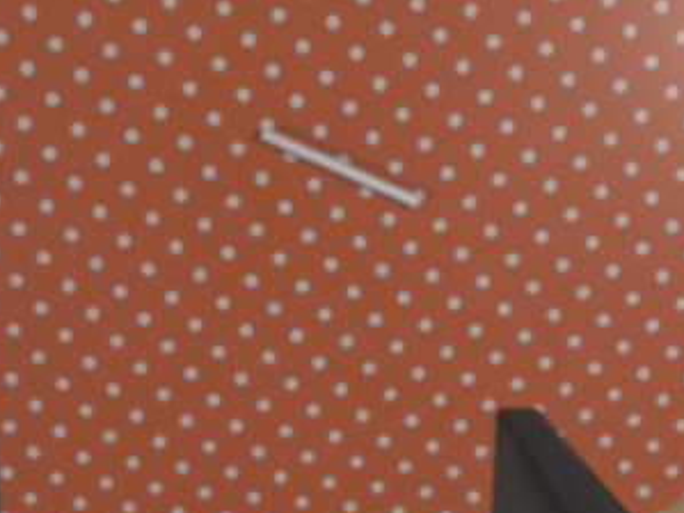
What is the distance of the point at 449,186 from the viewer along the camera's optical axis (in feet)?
0.945

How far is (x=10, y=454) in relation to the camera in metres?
0.299

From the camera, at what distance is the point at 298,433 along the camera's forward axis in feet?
0.991

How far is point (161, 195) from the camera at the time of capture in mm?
285

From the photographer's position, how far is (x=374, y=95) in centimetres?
28.1

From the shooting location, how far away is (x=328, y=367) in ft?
0.978

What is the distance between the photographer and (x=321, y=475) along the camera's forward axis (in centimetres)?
30.5

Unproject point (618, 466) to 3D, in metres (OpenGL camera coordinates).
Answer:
(0.106, -0.080, -0.309)

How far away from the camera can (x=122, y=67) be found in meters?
0.276

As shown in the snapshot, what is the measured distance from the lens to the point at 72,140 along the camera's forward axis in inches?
11.03
